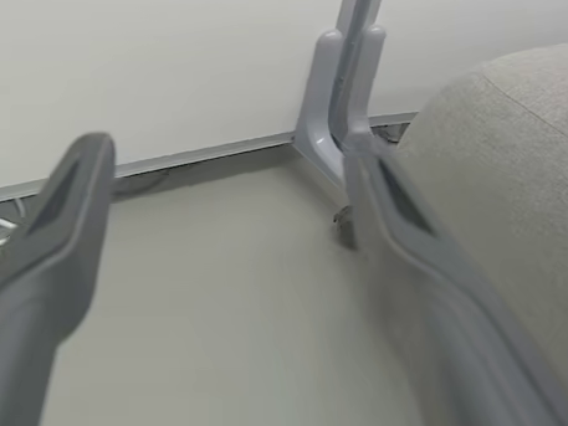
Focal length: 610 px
Who is nearer to the camera, the spot at [19, 29] or the spot at [458, 61]?
The spot at [19, 29]
Is the camera closer to the spot at [252, 247] than to the spot at [9, 139]? Write 1 for yes and 0 for no.
0
How far away from the viewer does the spot at [160, 5] sit, in mm? A rough figure will do.
Approximately 638 millimetres
Report the depth value at the spot at [284, 411]. Use mm. A rough figure will do.
Approximately 653 millimetres
I want to know how far the spot at [9, 139] is from the spot at [252, 247]. Use mm. A rough figure will do.
Approximately 333 millimetres
What's the camera depth reading for the spot at [414, 54], in mm? A rough figure will do.
Approximately 933 millimetres
